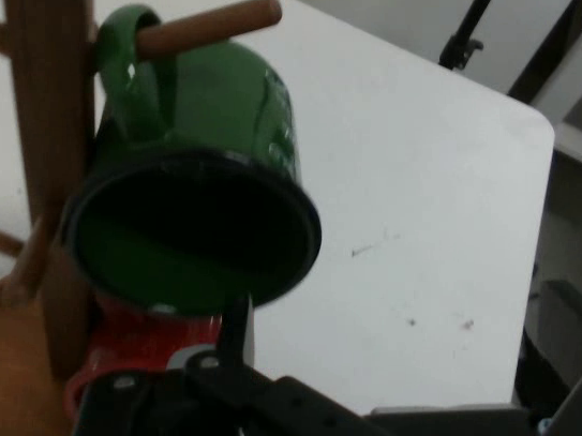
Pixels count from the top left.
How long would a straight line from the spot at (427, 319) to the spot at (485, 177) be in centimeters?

It's about 17 cm.

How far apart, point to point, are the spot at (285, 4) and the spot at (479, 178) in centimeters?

Close to 27 cm.

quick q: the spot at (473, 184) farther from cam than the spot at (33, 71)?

Yes.

